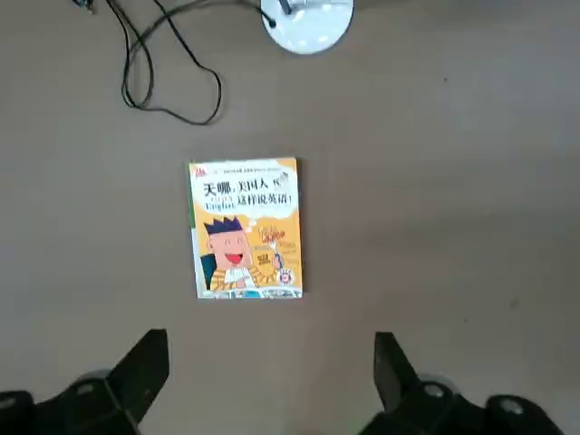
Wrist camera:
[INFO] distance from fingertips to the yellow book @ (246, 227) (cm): 43
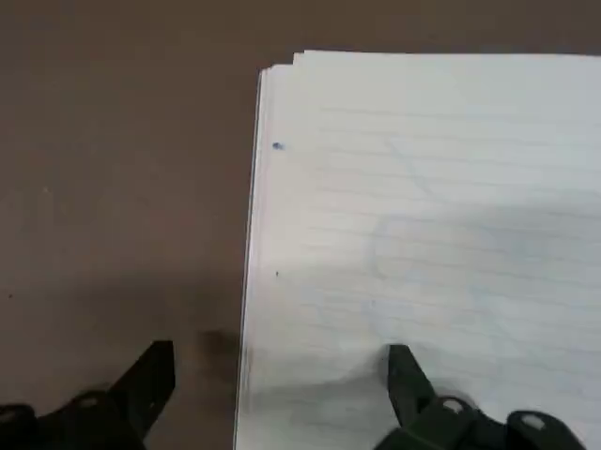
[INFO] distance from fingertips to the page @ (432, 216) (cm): 8
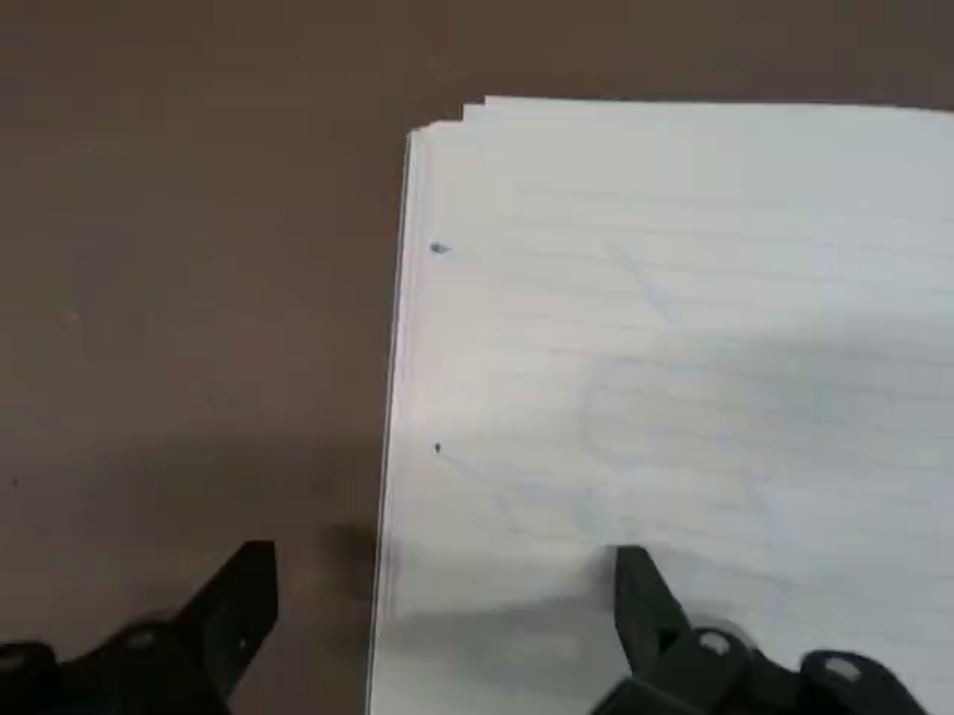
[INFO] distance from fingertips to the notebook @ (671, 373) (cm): 8
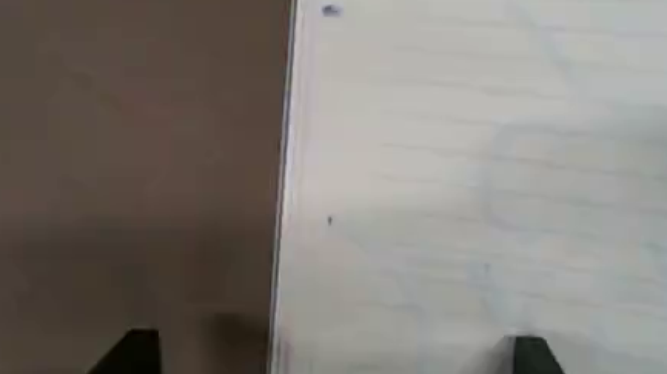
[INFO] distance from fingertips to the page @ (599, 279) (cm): 7
